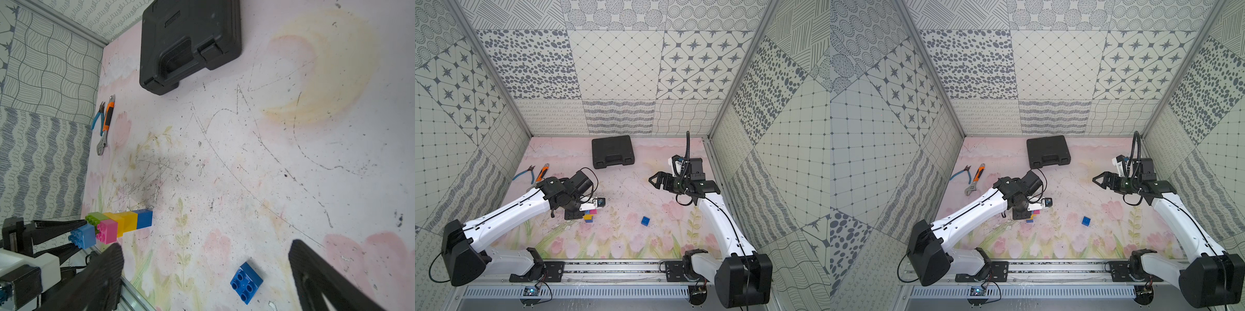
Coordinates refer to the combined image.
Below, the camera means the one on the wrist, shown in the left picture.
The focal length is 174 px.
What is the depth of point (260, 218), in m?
0.26
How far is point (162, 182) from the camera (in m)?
0.40
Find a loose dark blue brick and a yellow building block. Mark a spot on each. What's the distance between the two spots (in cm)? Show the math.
Loose dark blue brick: pixel (246, 282), depth ~ 24.1 cm
Yellow building block: pixel (122, 224), depth ~ 33.6 cm
Difference in the image plane ~ 22.0 cm
Depth difference = 33.6 - 24.1 = 9.5 cm
Straight-line distance = sqrt(difference in the image plane**2 + depth difference**2) = sqrt(22.0**2 + 9.5**2) = 24.0 cm
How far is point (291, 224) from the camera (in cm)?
23.0
